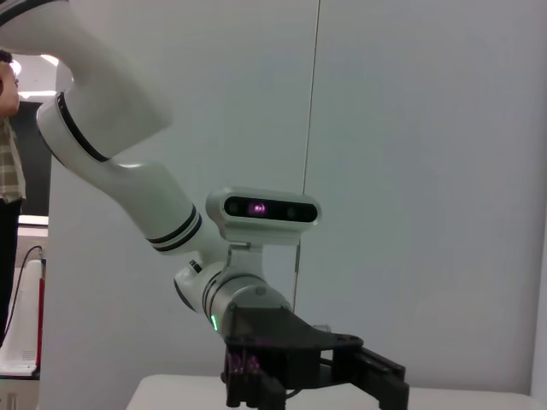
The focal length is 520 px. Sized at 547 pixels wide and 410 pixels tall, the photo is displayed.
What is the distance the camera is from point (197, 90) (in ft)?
2.466

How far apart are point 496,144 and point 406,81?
0.541 feet

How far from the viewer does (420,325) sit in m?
0.780

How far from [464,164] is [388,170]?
114 mm

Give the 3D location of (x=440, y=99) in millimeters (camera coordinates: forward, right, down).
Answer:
(770, 238, -159)

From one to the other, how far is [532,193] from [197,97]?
0.519 meters

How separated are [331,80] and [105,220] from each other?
38.8cm

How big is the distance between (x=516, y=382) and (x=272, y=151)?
50.5 centimetres

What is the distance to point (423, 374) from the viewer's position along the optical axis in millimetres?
780

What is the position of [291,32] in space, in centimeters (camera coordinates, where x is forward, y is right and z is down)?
(75.1, 1.8, -25.3)

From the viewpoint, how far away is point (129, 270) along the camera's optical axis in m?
0.762

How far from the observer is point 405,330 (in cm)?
77.8

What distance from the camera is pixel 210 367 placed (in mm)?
767

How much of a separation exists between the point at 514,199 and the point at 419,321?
0.765 ft

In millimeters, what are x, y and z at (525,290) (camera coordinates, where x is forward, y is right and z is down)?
(787, 370, 127)

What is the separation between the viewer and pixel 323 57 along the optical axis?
0.756 meters

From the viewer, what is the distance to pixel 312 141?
2.502ft

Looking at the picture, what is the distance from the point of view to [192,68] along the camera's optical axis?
0.749 metres
